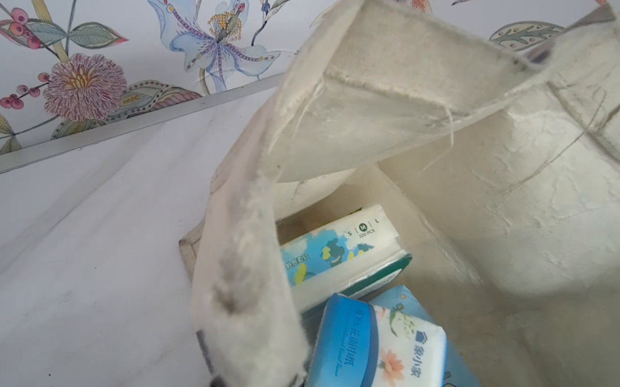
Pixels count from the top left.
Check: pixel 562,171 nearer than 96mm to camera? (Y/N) N
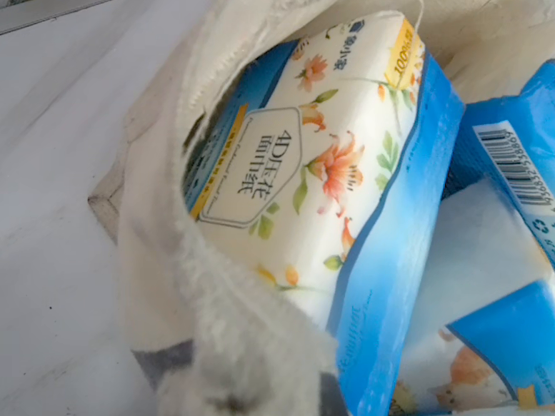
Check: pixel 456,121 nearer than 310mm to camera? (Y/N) Y
